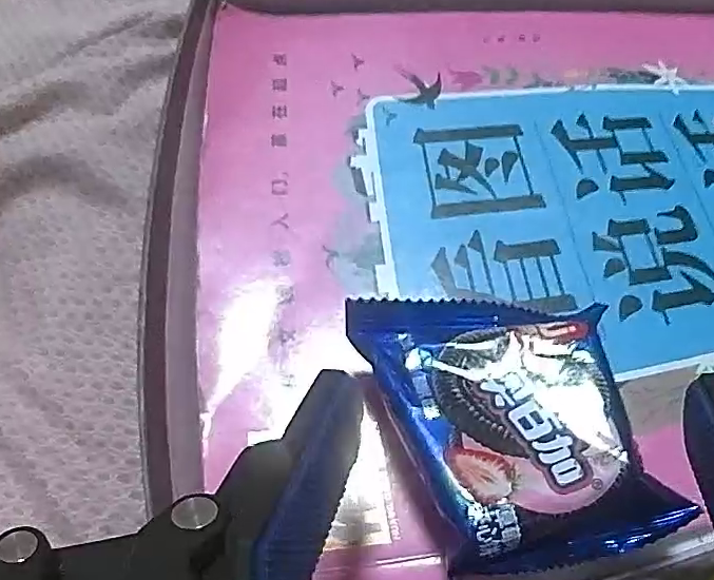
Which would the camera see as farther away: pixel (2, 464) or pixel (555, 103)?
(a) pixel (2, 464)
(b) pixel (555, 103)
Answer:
(b) pixel (555, 103)
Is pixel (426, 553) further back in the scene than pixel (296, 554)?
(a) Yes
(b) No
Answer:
(a) Yes
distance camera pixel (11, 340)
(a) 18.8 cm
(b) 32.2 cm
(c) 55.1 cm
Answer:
(a) 18.8 cm
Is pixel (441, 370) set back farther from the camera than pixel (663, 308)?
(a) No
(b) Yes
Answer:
(a) No
